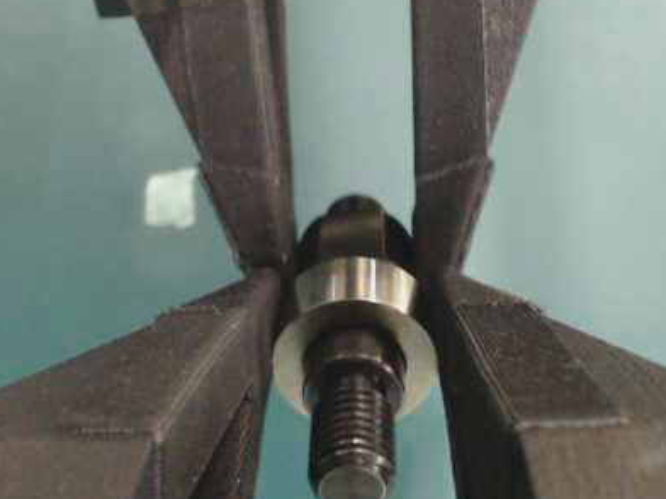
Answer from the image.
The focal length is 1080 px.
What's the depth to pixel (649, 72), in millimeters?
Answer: 241 millimeters
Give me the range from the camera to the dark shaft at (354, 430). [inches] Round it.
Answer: 5 inches
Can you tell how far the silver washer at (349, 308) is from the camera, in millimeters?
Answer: 144 millimeters
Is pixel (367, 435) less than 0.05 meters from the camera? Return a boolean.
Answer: false
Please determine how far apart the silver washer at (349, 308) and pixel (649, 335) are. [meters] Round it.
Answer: 0.09 meters
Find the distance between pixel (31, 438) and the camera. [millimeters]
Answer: 82 millimeters
